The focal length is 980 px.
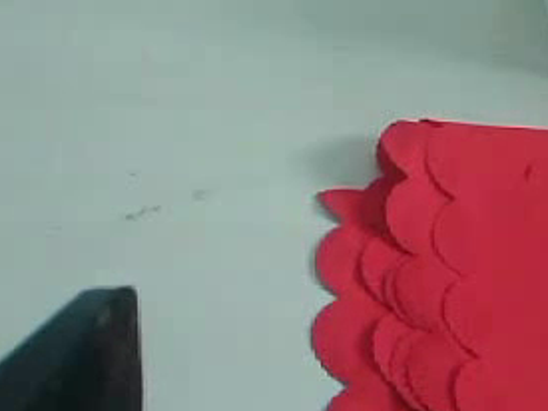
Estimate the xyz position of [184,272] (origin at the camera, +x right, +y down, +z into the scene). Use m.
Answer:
(-0.032, 0.023, 0.359)

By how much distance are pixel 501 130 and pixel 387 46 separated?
3.70 inches

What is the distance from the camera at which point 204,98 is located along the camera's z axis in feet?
1.430

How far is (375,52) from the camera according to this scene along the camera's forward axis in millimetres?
478

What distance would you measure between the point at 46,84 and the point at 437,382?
0.214 meters

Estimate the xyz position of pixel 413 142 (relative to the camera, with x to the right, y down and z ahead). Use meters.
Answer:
(0.058, -0.026, 0.402)

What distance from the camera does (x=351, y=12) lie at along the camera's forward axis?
0.504 metres

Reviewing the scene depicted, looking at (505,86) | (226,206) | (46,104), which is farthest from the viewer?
(505,86)

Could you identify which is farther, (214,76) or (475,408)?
(214,76)

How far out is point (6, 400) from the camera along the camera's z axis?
3.65 inches

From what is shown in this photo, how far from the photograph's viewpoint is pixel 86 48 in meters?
0.454

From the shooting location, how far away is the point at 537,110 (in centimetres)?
45.7

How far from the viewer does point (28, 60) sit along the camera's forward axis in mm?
444

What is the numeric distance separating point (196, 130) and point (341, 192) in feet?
0.228

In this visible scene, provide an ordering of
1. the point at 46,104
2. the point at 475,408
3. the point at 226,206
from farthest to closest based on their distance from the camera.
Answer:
the point at 46,104
the point at 226,206
the point at 475,408

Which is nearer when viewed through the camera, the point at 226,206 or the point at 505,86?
the point at 226,206

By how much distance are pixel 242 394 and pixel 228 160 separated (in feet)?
0.375

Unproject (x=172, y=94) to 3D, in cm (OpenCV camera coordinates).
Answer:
(-4.5, -4.9, 43.6)

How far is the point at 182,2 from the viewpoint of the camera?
0.492 metres

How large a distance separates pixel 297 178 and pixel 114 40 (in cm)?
12.2

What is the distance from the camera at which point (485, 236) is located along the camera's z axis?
0.377m

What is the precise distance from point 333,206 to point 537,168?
3.45 inches

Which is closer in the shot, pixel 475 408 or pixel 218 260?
pixel 475 408
